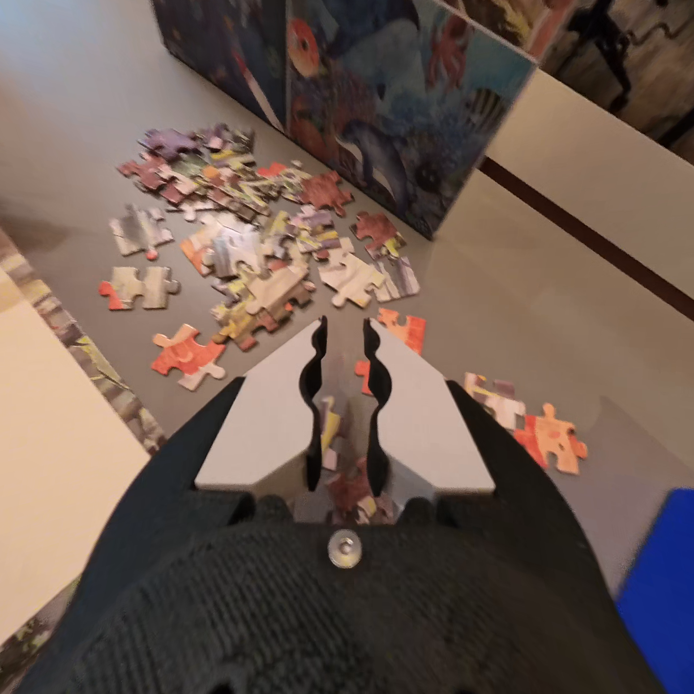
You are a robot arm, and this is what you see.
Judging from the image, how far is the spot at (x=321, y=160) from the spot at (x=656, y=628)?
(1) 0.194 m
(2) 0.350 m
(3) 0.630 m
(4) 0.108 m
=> 2
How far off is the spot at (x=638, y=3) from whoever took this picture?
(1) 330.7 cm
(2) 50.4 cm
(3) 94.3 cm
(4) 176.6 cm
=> 4
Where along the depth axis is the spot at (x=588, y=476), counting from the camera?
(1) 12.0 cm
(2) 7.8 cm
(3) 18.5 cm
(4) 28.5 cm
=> 3
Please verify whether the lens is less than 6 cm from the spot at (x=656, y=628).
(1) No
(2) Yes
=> 1
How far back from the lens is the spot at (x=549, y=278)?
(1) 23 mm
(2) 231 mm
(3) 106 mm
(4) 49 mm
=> 2
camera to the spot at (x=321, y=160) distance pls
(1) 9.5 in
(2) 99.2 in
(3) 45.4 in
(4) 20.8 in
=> 1
